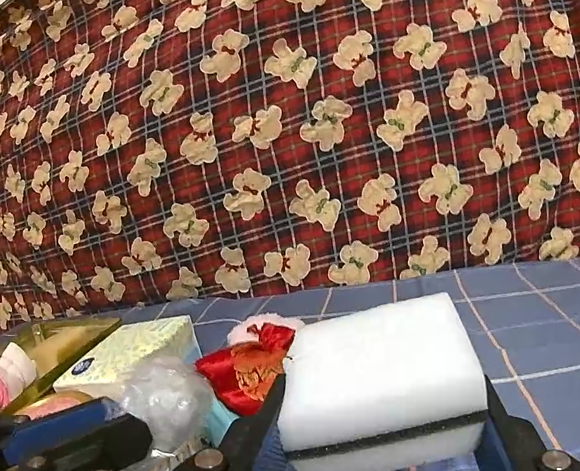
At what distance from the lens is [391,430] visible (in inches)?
3.36

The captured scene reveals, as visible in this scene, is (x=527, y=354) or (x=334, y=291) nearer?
(x=527, y=354)

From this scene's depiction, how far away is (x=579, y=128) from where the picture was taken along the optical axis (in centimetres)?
44.5

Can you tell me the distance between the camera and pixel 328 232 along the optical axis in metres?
0.563

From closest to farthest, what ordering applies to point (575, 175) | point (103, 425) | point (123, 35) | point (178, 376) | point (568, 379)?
1. point (103, 425)
2. point (178, 376)
3. point (568, 379)
4. point (575, 175)
5. point (123, 35)

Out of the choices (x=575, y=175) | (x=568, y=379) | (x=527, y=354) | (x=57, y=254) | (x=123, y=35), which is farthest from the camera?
(x=57, y=254)

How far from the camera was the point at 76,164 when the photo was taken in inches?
23.46

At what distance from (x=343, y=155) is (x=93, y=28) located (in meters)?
0.527

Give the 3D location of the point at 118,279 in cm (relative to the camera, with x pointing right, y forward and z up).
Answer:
(-30.5, 63.6, -6.6)

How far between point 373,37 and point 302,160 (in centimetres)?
20.4

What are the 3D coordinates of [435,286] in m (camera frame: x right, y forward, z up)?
(0.188, 0.477, -0.066)

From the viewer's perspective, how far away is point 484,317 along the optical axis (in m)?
0.359

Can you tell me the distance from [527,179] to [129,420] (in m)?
0.557

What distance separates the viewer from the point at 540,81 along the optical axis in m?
0.452

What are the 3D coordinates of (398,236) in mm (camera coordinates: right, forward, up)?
(154, 542, 0)

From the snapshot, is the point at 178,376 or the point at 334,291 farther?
the point at 334,291

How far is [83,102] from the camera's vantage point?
0.576 meters

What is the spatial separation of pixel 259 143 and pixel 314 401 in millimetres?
484

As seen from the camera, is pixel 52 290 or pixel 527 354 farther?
pixel 52 290

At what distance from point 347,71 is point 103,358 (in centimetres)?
45.2

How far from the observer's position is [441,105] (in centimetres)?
49.1

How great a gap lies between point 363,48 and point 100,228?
499 millimetres

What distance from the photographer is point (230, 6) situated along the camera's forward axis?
1.640 feet
